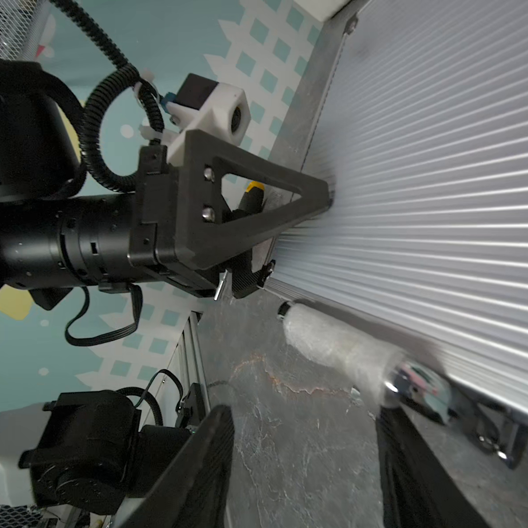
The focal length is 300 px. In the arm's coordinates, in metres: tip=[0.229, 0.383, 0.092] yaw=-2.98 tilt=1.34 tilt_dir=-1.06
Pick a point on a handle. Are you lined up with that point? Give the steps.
Handle: pixel (336, 343)
Spot straight below the gripper: (448, 455)
Offset right in the picture ≈ 0.015 m (measured parallel to the ground, though from here the point appears left of the landing spot)
Offset up in the picture ≈ 0.023 m
Picture right, in the arm's axes = (cos(yaw), sin(yaw)) = (cos(-2.98), sin(-2.98)) = (-0.987, -0.161)
Picture up, in the arm's axes = (-sin(yaw), cos(yaw)) = (0.161, -0.987)
Move = offset right × picture right + offset up × picture up = 0.015 × (-0.987, -0.161) + 0.023 × (0.161, -0.987) = (-0.011, -0.025) m
Goal = tip + move = (0.229, 0.383) + (-0.011, -0.025) = (0.218, 0.358) m
Distance to move = √((-0.011)² + (-0.025)²) = 0.027 m
Lined up (within 0.02 m)? 0.027 ≥ 0.02, so no
